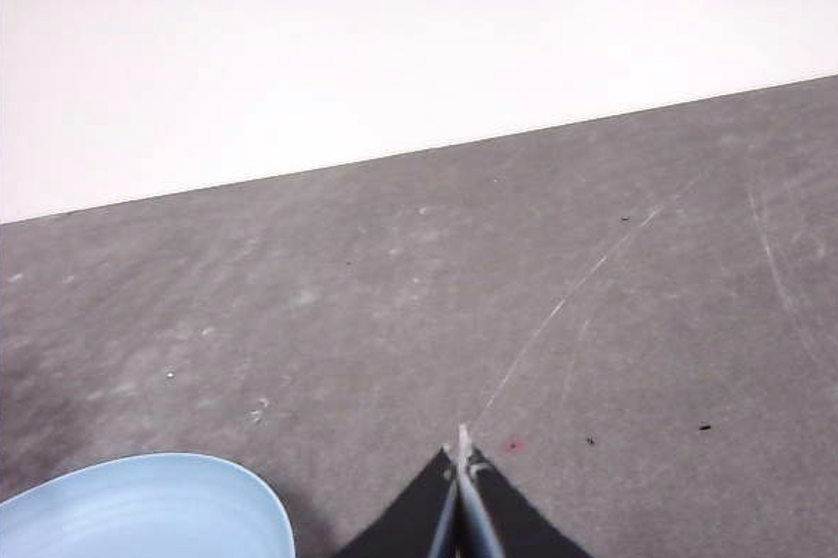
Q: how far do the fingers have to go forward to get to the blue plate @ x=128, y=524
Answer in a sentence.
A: That'd be 14 cm.
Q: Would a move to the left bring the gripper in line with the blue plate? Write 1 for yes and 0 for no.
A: 1
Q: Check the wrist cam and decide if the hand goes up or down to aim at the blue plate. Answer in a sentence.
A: I'd say down.
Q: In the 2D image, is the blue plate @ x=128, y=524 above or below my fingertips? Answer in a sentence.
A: In the 2D image, the blue plate @ x=128, y=524 is below the fingertips.
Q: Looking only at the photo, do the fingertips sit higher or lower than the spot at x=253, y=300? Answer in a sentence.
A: In the photo, the fingertips appear lower than the spot at x=253, y=300.
